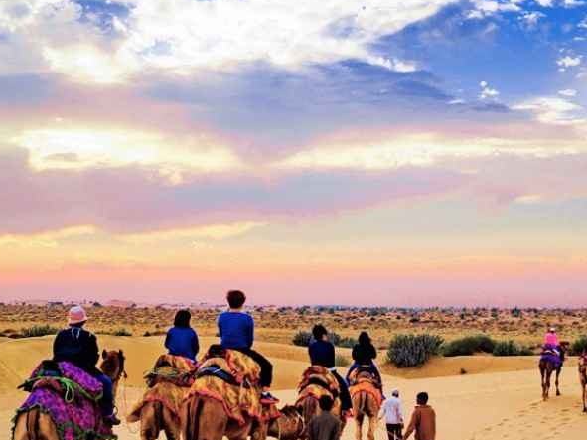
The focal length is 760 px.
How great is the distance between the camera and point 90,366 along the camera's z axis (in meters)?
11.8

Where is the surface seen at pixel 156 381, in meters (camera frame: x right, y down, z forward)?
(-2.11, 2.56, 12.26)

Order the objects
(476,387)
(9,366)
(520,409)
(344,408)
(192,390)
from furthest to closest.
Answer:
(9,366)
(476,387)
(520,409)
(344,408)
(192,390)

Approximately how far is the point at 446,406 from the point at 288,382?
12819 mm

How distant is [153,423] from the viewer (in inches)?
523

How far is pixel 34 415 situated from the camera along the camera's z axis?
35.0ft

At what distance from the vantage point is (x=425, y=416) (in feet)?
50.8

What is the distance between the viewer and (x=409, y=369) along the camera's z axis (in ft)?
139

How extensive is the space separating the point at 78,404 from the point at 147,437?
263 cm

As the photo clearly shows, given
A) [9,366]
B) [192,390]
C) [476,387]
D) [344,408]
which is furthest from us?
[9,366]

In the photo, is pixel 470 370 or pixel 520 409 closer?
pixel 520 409

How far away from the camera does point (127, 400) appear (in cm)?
3746

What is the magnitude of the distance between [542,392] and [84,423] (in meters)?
20.0

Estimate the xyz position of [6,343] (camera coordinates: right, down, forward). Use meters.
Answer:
(-14.60, 6.49, 41.79)

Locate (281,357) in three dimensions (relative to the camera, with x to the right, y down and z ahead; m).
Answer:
(-0.63, 8.16, 45.31)

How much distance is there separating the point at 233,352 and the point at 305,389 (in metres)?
2.74

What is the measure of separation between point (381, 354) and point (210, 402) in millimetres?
40764

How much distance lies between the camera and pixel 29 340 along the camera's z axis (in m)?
43.1

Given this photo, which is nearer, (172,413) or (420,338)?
(172,413)

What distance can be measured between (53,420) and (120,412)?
25.4 m

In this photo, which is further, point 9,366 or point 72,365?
point 9,366

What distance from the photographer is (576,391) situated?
87.9ft

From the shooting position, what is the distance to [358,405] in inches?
679
